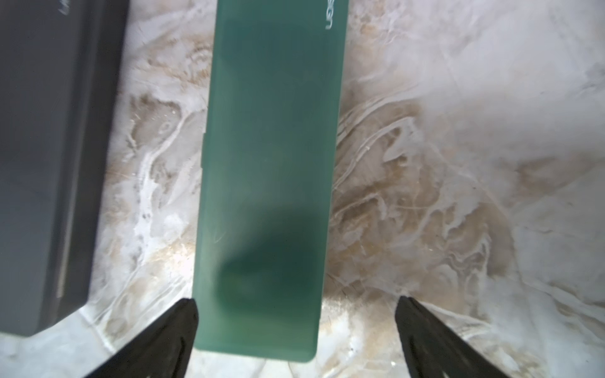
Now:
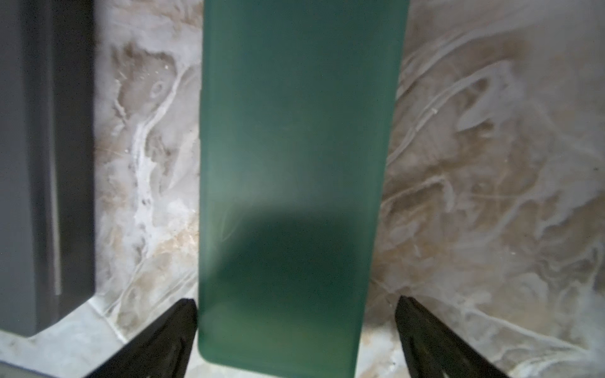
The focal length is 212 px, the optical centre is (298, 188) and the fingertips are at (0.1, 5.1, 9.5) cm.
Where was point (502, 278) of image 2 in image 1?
[425, 269]
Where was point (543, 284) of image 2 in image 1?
[454, 273]
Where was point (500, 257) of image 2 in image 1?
[422, 253]
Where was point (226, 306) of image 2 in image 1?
[218, 297]
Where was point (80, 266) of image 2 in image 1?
[80, 273]
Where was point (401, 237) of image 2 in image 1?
[351, 239]
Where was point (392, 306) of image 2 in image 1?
[347, 297]
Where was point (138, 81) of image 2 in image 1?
[149, 121]
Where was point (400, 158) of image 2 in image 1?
[347, 180]
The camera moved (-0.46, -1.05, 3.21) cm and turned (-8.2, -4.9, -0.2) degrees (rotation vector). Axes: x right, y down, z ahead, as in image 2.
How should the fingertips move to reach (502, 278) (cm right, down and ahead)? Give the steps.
Match in image 1: (425, 269)
Lens distortion: small
Corrected for the turn = (425, 269) rotated by (8.2, 4.9, 0.2) degrees = (444, 240)
Shift in x = 444 - 502 = -58 px
Pixels from centre = 444 - 298 = 146 px
Depth = (focal length * move right - pixels from centre * move ahead) / shift = (212 * (-0.46) - 146 * 3.21) / (-58) = (-97.52 - 468.66) / (-58) = -566.18 / (-58) = 9.8 cm
Right of the camera: about 9.4 cm
Down from the camera: about 3.9 cm
Offset = (right, down, depth) - fingertips = (9.4, 3.9, 9.8) - (0.1, 5.1, 9.5) = (9.3, -1.2, 0.3) cm
Between the fingers? no
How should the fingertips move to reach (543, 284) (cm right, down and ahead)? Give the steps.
Match in image 1: (454, 273)
Lens distortion: small
Corrected for the turn = (454, 273) rotated by (8.2, 4.9, 0.2) degrees = (475, 245)
Shift in x = 475 - 543 = -68 px
Pixels from centre = 475 - 298 = 177 px
Depth = (focal length * move right - pixels from centre * move ahead) / shift = (212 * (-0.46) - 177 * 3.21) / (-68) = (-97.52 - 568.17) / (-68) = -665.69 / (-68) = 9.8 cm
Right of the camera: about 11.3 cm
Down from the camera: about 4.2 cm
Offset = (right, down, depth) - fingertips = (11.3, 4.2, 9.8) - (0.1, 5.1, 9.5) = (11.2, -0.9, 0.3) cm
Between the fingers? no
